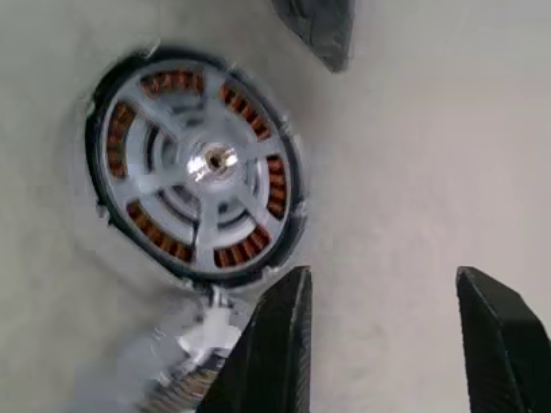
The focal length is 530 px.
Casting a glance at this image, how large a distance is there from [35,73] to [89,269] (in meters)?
0.079

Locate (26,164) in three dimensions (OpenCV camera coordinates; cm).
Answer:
(-8.4, -1.4, 18.9)

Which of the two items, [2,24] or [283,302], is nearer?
[283,302]

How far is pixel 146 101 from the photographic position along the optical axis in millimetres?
204

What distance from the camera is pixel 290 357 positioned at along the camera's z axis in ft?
0.249

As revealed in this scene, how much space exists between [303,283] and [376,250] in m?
0.179

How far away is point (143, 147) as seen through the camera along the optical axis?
7.74 inches

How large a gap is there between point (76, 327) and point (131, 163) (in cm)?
5.8

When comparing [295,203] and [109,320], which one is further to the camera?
[295,203]

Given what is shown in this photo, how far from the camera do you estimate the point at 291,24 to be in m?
0.191

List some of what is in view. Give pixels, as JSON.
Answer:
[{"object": "spoked rotor", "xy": [201, 164]}]

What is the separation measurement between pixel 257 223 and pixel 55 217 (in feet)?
0.232

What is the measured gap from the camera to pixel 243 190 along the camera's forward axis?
20.8 cm

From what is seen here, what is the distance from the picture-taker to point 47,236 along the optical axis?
18.1 cm

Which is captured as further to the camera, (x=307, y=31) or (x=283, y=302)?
(x=307, y=31)

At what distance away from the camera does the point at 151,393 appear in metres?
0.173

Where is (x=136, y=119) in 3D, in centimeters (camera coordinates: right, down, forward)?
(-5.0, -3.2, 20.1)

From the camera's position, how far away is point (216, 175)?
0.204m
